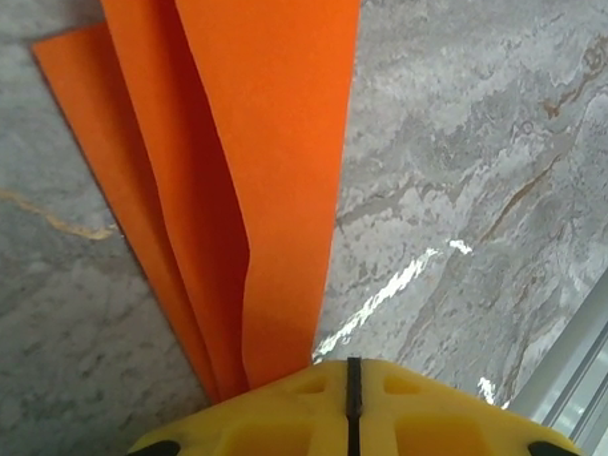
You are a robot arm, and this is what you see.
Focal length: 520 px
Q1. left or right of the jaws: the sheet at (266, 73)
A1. left

